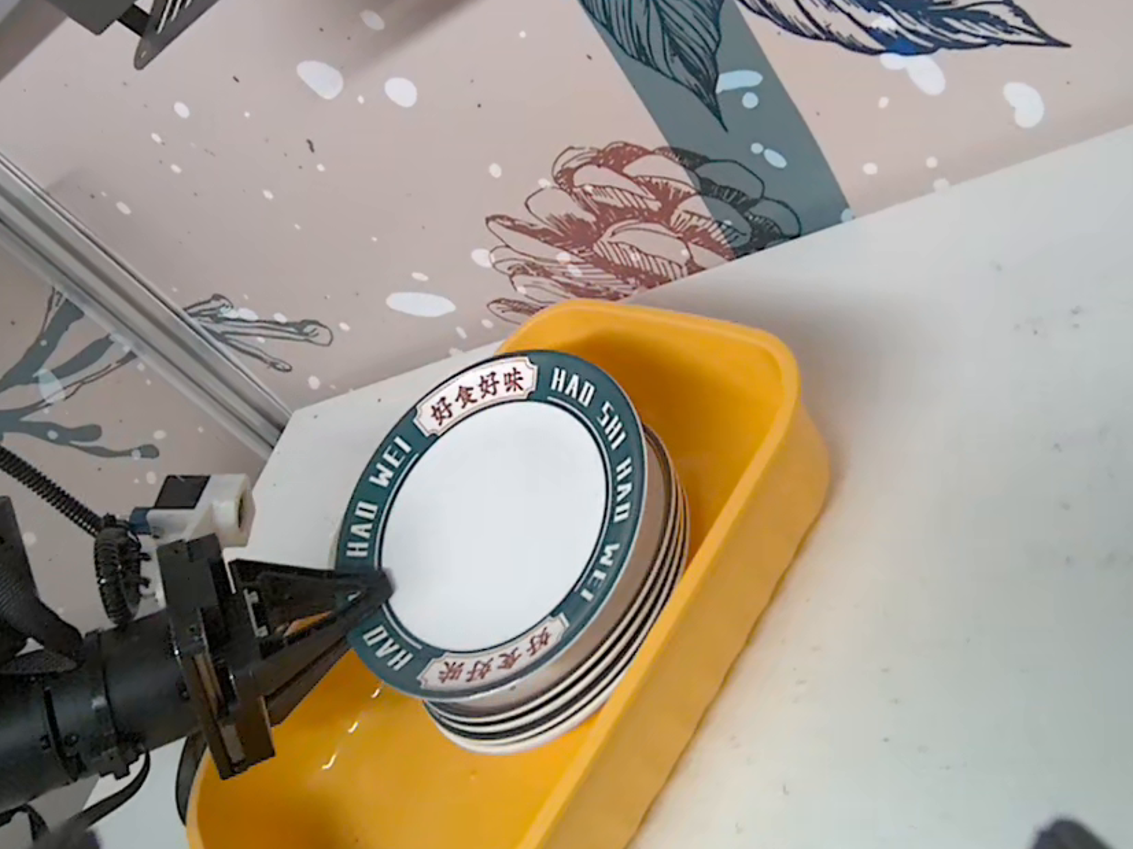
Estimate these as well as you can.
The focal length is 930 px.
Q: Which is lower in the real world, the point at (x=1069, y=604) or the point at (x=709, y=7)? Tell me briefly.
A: The point at (x=1069, y=604) is lower.
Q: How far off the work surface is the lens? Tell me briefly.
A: The camera is at 35.2 cm.
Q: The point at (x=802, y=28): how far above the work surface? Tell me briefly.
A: It's 11.1 cm up.
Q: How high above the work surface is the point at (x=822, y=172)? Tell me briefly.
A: Its height is 2.4 cm.
